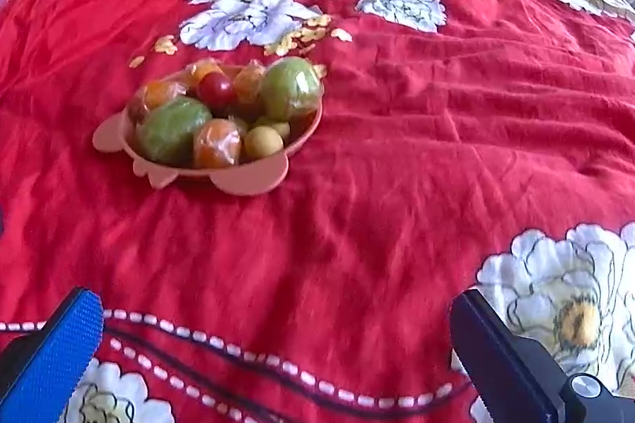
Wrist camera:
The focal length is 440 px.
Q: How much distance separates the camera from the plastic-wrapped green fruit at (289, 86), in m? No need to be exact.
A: 0.28 metres
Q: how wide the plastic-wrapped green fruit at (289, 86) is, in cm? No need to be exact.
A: 4 centimetres
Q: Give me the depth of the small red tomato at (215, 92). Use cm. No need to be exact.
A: 30 centimetres
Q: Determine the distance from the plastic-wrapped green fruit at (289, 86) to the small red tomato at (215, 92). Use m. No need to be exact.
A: 0.06 metres
